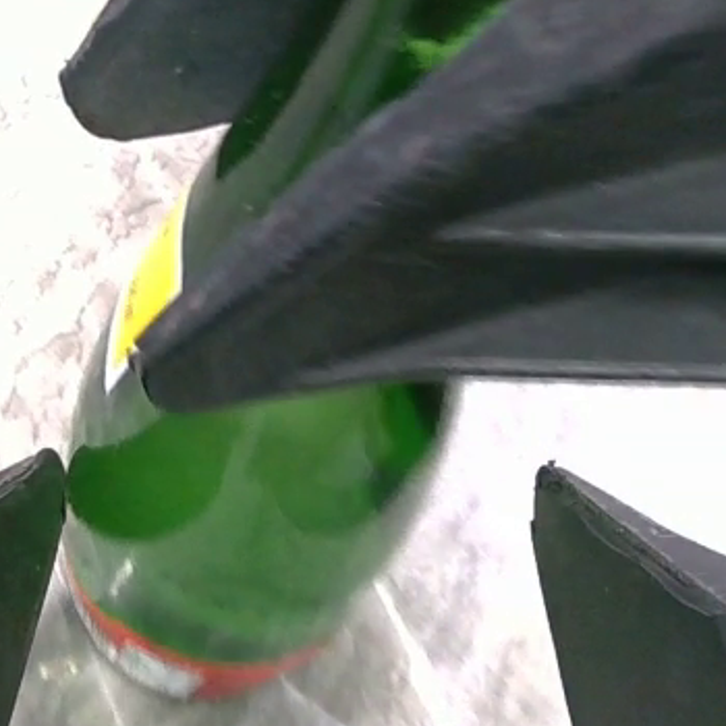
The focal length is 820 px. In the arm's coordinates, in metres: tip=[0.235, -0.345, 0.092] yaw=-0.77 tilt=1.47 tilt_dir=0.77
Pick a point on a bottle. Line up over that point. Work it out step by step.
Bottle: pixel (229, 534)
Spot straight below the gripper: (193, 605)
Gap right in the picture ~ -0.014 m (as if seen from straight overhead; perspective puts the point's pixel right of the landing spot)
Gap up in the picture ~ -0.016 m (as if seen from straight overhead; perspective puts the point's pixel above the landing spot)
Picture right, in the arm's axes = (cos(yaw), sin(yaw)) = (cos(-0.77), sin(-0.77)) = (0.718, -0.696)
Picture up, in the arm's axes = (-sin(yaw), cos(yaw)) = (0.696, 0.718)
Move = gap right * picture right + gap up * picture up = -0.014 * (0.718, -0.696) + (-0.016) * (0.696, 0.718) = (-0.021, -0.002) m
Target = tip + move = (0.235, -0.345) + (-0.021, -0.002) = (0.214, -0.347) m
Distance to move = sqrt((-0.021)**2 + (-0.002)**2) = 0.021 m
Lined up to begin with (within 0.02 m)? 0.021 >= 0.02, so no
